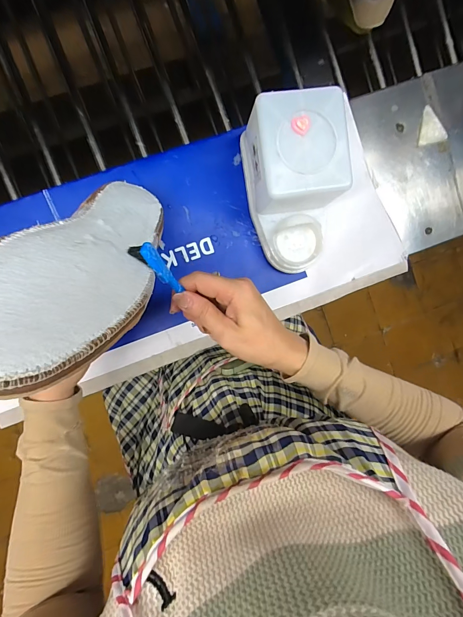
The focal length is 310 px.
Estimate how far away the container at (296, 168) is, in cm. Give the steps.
Endpoints: (285, 91), (302, 271)
Actual size ≈ 22.2 cm
Apparent size = √((302 − 285)² + (271 − 91)²) = 181 px
Depth = focal length × actual size / apparent size = 310 × 22.2 / 181 = 38.0 cm
